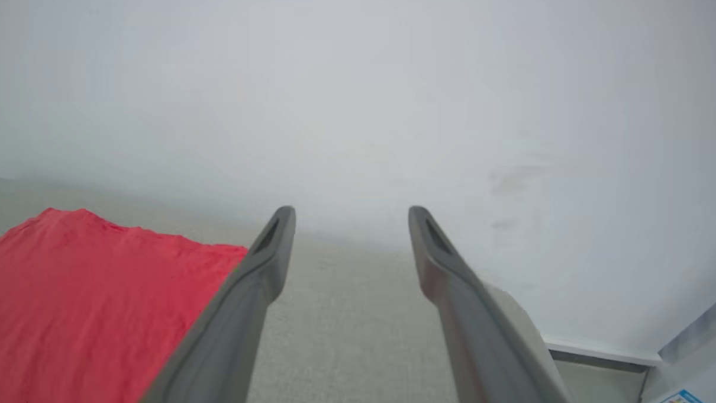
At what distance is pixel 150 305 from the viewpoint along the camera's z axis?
1.031ft

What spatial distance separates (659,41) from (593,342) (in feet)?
1.998

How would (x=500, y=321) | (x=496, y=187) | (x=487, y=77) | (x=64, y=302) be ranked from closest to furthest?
(x=500, y=321) → (x=64, y=302) → (x=487, y=77) → (x=496, y=187)

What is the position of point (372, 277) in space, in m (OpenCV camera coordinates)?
(0.021, 0.113, 0.436)

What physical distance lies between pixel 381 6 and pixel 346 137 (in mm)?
199

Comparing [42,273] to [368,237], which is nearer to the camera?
[42,273]

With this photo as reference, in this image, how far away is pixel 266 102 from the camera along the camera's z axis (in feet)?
1.613

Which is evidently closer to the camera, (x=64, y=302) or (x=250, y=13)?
(x=64, y=302)

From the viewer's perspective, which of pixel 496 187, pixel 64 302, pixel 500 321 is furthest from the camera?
pixel 496 187

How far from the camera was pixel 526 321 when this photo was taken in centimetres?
43.8

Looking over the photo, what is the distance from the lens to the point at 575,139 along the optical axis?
44.5cm

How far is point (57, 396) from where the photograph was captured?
0.226 metres

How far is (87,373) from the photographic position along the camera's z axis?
0.804ft

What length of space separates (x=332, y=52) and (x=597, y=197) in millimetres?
493

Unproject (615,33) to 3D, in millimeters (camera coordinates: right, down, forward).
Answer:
(340, -221, 372)

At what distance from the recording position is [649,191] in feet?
1.525

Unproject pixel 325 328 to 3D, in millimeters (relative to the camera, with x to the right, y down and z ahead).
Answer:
(-39, 149, 341)

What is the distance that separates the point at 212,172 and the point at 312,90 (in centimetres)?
27.1

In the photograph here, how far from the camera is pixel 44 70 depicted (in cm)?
52.0

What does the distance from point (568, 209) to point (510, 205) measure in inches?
3.79

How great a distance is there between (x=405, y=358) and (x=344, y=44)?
0.432 m

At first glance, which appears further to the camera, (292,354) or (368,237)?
(368,237)

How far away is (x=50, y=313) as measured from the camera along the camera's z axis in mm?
284
